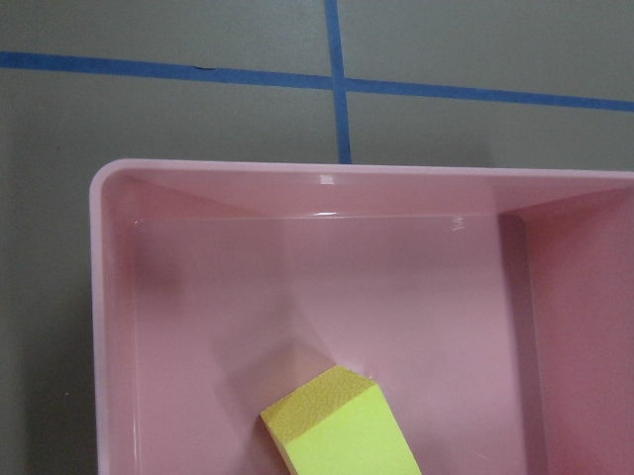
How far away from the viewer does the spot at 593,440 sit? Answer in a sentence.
The camera is 33.4 cm from the spot at 593,440.
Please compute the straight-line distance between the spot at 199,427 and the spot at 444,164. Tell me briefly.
Somewhere around 25.9 cm.
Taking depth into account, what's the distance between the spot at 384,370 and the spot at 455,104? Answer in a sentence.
I'd say 21.7 cm.
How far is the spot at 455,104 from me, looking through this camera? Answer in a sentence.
I'd say 37.2 cm.
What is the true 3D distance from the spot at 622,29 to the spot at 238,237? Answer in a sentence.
It's about 43.1 cm.
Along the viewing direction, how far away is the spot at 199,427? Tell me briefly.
28.2 cm from the camera.
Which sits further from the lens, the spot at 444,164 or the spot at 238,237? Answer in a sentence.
The spot at 444,164 is farther.
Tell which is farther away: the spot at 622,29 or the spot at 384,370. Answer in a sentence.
It would be the spot at 622,29.
